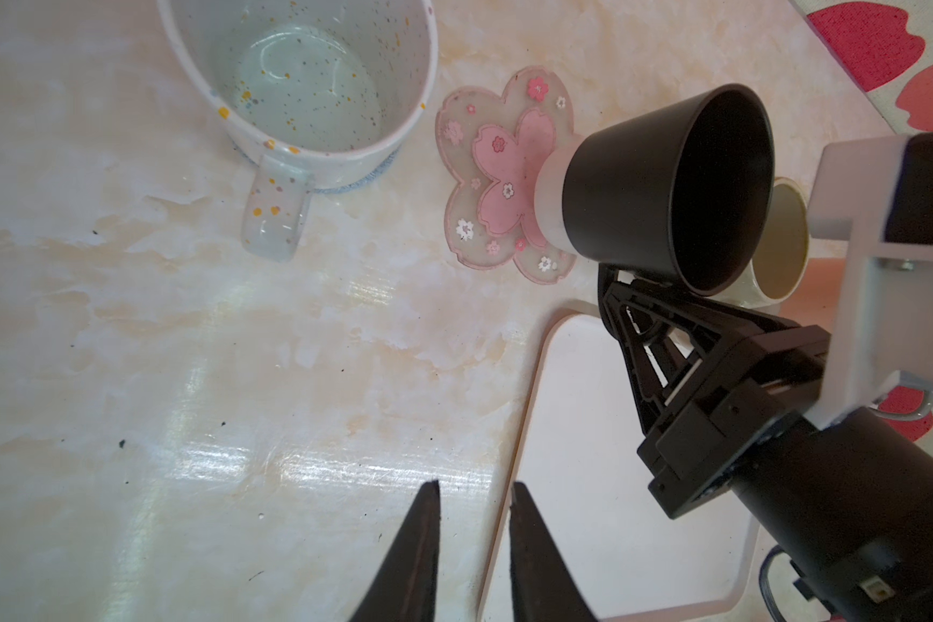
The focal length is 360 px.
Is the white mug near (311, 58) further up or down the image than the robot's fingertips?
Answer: Up.
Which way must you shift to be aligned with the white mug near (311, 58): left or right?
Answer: Left.
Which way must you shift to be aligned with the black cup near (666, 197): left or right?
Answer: Right.
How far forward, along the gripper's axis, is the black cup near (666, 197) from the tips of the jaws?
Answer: 0.086 meters.
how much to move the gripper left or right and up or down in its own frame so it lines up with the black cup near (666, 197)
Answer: 0.080 meters to the right, 0.054 meters up.
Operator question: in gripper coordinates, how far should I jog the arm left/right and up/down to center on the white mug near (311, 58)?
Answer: 0.091 meters to the left, 0.107 meters up.
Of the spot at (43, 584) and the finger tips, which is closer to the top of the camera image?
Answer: The finger tips.
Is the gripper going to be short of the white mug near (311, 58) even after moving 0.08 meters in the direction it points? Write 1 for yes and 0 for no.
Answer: 1
